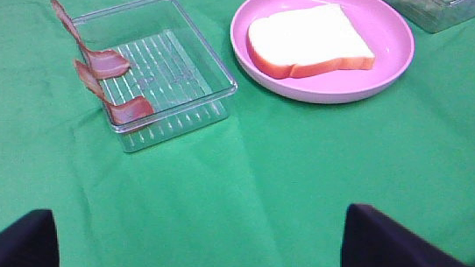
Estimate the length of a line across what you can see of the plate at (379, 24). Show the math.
True size ≈ 20.7 cm
Edge pixels: (231, 42), (413, 42)
Apparent size = 413 − 231 = 182 px
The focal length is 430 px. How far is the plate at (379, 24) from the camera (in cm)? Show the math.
Distance from the camera = focal length × true size / apparent size = 430 × 20.7 / 182 = 48.9 cm
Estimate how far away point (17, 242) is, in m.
0.10
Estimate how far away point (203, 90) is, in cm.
49.7
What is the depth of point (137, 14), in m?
0.54
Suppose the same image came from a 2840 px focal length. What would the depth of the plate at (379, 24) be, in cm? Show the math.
Distance from the camera = focal length × true size / apparent size = 2840 × 20.7 / 182 = 323.0 cm
